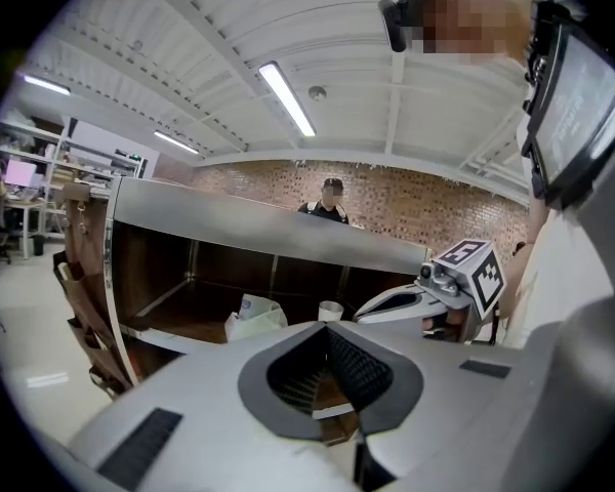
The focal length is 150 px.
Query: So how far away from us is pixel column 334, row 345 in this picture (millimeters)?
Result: Roughly 92 mm from the viewpoint.
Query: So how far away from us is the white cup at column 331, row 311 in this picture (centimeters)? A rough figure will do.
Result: Close to 43 cm.
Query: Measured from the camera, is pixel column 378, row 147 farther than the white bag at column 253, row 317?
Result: yes
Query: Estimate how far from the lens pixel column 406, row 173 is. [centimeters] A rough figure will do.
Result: It's 203 cm away.
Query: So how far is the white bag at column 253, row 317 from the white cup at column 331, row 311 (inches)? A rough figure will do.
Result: It's about 9 in.
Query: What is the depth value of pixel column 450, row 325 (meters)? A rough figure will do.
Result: 0.12 m or so.
